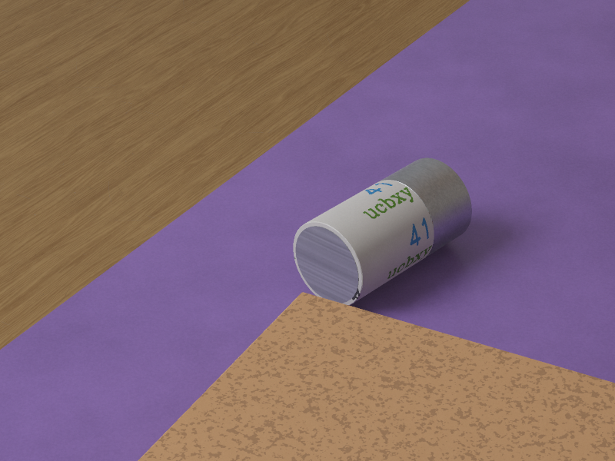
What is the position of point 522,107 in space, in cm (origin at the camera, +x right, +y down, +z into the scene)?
(7.5, -4.3, 54.8)

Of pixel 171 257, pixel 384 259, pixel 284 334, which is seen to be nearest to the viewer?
pixel 284 334

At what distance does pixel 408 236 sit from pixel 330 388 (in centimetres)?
8.1

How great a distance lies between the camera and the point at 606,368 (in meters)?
0.417

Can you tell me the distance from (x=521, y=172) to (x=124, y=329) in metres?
0.149

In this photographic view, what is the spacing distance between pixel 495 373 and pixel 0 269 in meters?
1.428

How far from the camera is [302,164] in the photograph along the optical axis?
514mm

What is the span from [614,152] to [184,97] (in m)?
1.626

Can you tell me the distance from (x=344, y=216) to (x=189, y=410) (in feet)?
0.301

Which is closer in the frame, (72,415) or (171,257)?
(72,415)

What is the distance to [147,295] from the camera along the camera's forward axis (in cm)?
44.7

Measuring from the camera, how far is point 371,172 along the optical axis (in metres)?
0.509

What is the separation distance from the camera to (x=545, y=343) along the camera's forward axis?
0.426 meters

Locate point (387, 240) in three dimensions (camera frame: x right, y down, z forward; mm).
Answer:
(22, 3, 435)

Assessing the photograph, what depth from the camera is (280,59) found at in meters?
2.220

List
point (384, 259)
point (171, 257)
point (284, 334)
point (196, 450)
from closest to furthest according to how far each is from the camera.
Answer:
point (196, 450) < point (284, 334) < point (384, 259) < point (171, 257)

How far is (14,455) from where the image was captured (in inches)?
15.22

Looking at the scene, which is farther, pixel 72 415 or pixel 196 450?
pixel 72 415

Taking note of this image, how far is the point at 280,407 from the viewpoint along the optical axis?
365 mm

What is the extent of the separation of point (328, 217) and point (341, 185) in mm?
69

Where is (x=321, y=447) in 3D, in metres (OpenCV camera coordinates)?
(0.003, 0.049, 0.352)

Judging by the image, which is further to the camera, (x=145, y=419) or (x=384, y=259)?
(x=384, y=259)

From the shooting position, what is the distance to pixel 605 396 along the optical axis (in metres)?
0.368
